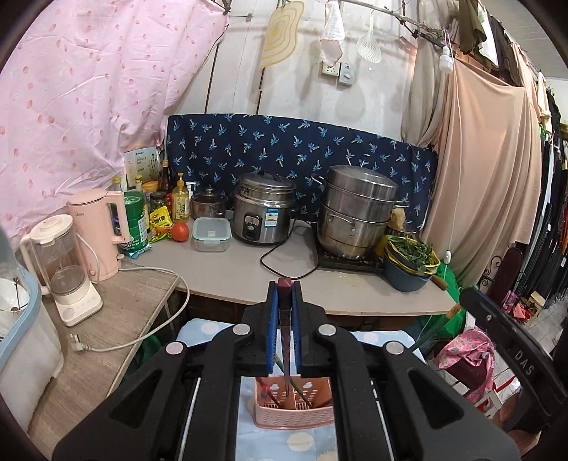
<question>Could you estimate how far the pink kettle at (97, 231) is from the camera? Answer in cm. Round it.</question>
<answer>43 cm</answer>
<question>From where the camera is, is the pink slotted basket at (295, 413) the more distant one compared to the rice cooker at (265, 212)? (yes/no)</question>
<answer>no</answer>
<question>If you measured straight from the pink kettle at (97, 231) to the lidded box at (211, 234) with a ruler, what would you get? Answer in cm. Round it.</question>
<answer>42 cm</answer>
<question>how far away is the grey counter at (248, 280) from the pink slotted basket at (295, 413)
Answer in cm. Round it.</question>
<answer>47 cm</answer>
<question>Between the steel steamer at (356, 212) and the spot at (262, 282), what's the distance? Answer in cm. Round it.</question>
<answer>39 cm</answer>
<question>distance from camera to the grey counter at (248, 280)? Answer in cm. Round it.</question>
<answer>68 cm</answer>
